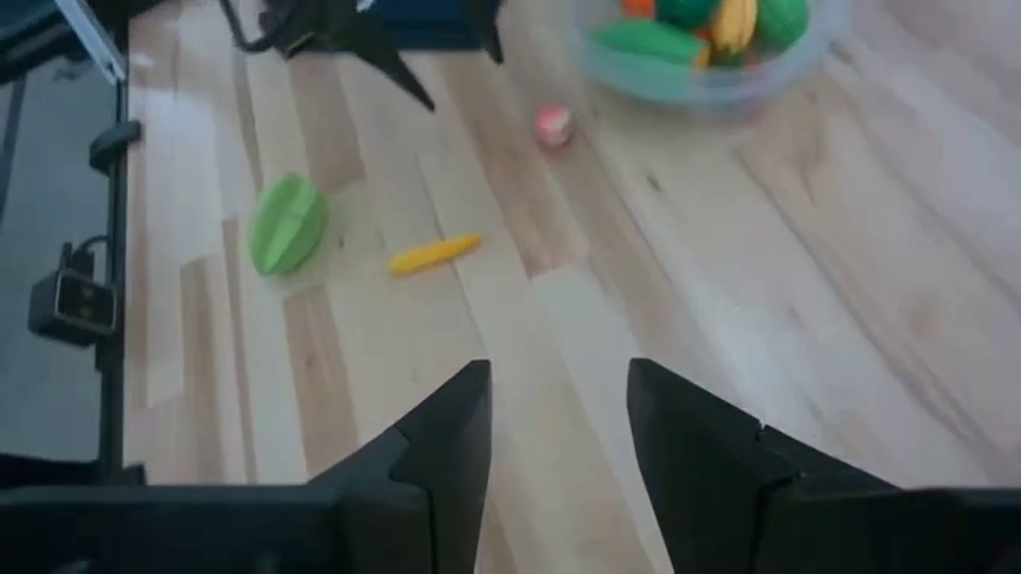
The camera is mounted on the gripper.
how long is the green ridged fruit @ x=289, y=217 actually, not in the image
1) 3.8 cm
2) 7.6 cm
2
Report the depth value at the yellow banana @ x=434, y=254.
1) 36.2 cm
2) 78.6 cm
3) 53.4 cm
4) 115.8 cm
1
